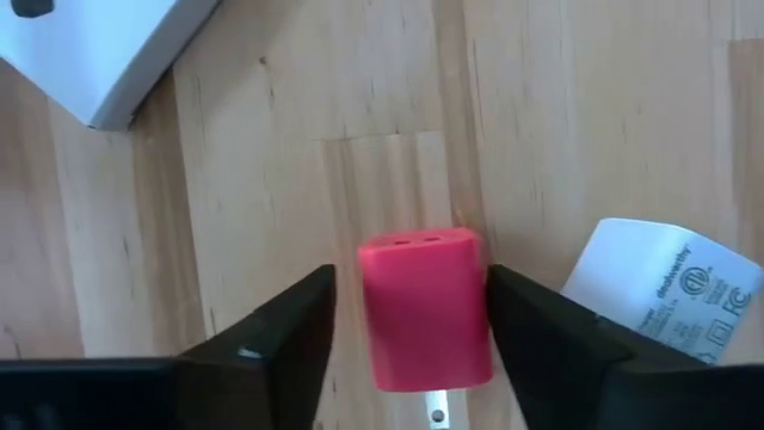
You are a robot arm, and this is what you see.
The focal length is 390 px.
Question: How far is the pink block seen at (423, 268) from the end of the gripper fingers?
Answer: 15mm

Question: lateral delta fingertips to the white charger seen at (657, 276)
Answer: 55mm right

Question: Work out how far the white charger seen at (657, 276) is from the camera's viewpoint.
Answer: 91mm

